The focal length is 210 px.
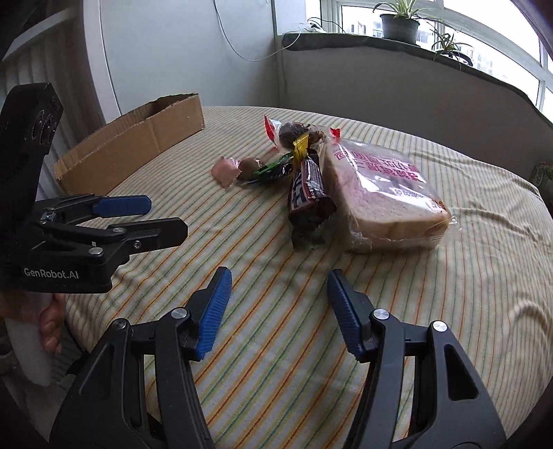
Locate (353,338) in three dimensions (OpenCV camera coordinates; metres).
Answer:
(0.029, 0.046, 0.069)

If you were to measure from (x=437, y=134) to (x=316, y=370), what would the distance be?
75.6cm

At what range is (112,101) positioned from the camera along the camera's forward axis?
10.62 inches

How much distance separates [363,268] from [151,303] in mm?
137

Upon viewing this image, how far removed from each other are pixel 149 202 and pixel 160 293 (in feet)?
0.321

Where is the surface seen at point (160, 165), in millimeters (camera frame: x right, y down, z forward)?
(-153, -69, 242)

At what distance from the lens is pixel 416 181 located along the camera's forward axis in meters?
0.131

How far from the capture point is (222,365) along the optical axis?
8.7 centimetres

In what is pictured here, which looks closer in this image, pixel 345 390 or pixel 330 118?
pixel 345 390

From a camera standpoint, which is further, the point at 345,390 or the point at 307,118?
the point at 307,118

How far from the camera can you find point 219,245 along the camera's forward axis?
0.475ft

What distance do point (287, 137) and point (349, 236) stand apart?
0.403ft

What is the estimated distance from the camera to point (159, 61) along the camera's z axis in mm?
318

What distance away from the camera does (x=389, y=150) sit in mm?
163

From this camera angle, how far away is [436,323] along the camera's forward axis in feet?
0.198

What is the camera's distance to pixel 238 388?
0.079m

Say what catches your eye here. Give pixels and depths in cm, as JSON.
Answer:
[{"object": "small round brown sweet", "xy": [249, 165], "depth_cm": 19.5}, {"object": "bagged sandwich", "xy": [383, 193], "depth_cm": 12.1}]

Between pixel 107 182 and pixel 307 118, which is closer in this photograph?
pixel 107 182
